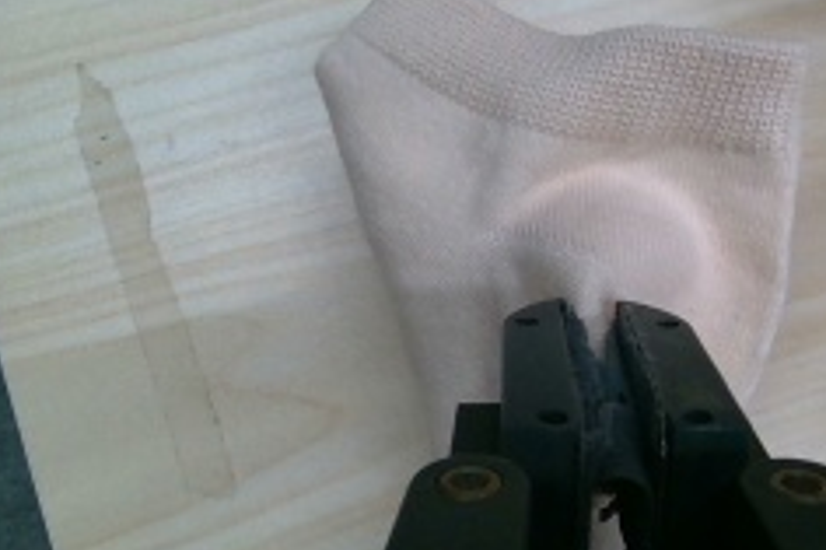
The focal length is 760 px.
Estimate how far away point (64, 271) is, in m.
0.15
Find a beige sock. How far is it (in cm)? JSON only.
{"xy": [572, 162], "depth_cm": 13.6}
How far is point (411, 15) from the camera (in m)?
0.14
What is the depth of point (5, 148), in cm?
15.1
